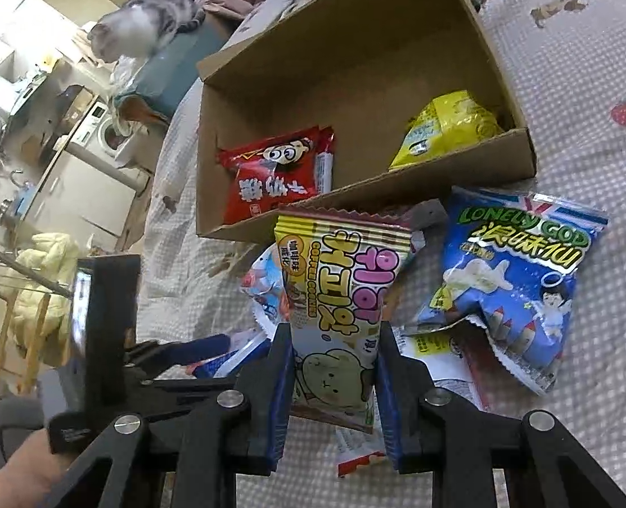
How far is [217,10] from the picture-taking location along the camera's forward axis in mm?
780

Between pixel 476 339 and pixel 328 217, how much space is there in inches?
5.27

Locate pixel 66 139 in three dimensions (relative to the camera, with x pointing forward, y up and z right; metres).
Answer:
(2.154, 0.897, -2.002)

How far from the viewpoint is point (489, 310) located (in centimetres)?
15.5

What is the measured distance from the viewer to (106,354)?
0.479 ft

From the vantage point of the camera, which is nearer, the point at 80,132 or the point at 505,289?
the point at 505,289

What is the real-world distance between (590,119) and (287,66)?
0.294 m

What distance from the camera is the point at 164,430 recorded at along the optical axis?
72 millimetres

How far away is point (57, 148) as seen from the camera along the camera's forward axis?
2119mm

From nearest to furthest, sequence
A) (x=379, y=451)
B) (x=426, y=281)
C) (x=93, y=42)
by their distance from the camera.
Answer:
(x=379, y=451), (x=426, y=281), (x=93, y=42)

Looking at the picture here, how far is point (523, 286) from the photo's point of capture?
0.155m

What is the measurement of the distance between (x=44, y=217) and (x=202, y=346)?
2459mm

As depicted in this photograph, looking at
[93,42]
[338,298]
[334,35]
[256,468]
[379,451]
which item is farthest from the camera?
[93,42]

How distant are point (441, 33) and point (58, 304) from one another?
207.8 cm

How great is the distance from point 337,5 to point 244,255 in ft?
0.868

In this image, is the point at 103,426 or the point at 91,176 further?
the point at 91,176

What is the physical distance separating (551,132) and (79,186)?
283.1 cm

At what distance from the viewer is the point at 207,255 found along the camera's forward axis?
0.436 metres

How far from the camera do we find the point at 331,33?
0.281 metres

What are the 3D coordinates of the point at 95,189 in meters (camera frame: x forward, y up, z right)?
(2.302, 0.488, -1.715)

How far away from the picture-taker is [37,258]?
169.7 centimetres

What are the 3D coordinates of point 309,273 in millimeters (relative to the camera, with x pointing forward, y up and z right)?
(95, -5, -1)

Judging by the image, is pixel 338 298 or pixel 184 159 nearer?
pixel 338 298
